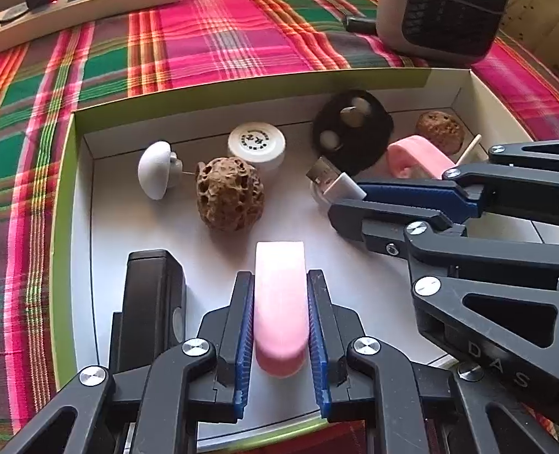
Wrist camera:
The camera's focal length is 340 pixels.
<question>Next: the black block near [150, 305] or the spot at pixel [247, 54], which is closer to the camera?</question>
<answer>black block near [150, 305]</answer>
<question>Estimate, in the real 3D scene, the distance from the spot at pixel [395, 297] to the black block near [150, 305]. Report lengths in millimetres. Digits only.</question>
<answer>99</answer>
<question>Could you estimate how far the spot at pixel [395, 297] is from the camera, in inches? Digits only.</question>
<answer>5.5</answer>
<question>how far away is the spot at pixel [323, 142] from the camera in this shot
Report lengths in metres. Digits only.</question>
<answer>0.161</answer>
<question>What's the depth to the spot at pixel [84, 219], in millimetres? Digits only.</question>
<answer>135</answer>
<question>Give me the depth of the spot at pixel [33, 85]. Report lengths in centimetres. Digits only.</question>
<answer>19.8</answer>
